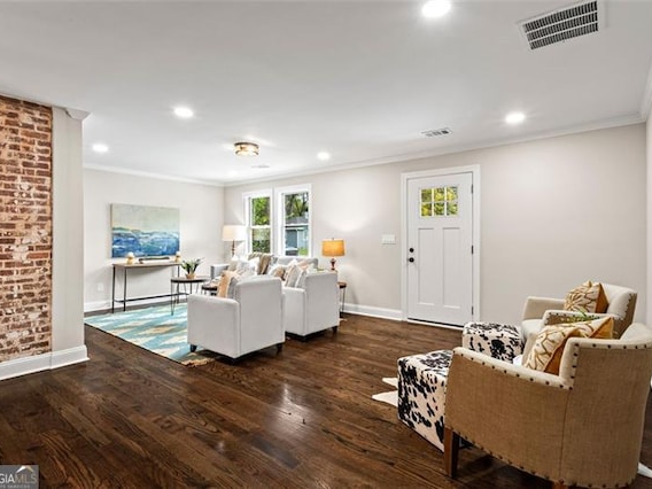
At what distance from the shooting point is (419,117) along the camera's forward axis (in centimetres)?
377

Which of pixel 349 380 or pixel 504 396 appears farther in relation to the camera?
pixel 349 380

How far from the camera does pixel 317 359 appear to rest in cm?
368

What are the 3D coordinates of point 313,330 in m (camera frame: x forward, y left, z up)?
(4.41, 0.14, -1.02)

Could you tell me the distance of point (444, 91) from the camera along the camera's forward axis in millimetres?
3119

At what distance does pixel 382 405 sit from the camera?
2.63 m

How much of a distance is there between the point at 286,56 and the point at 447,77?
1.25 metres

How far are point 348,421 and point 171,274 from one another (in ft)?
18.5

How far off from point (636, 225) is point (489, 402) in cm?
330

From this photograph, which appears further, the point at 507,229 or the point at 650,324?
the point at 507,229

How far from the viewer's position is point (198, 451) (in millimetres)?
2093

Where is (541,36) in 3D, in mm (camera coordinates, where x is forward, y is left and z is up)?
(2266, -1334, 1290)

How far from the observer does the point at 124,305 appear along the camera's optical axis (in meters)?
6.06

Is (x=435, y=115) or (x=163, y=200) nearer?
(x=435, y=115)

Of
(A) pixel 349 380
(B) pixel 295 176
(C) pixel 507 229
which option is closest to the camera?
(A) pixel 349 380

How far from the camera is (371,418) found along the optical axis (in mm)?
2451

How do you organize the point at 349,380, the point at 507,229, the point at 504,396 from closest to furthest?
1. the point at 504,396
2. the point at 349,380
3. the point at 507,229

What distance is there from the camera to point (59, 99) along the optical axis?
3337 millimetres

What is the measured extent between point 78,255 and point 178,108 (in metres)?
1.71

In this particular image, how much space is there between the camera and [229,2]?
1985 millimetres

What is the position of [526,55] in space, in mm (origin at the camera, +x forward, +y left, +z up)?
(2509, -1374, 1294)

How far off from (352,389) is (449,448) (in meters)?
1.16

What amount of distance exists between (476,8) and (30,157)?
3.73 m
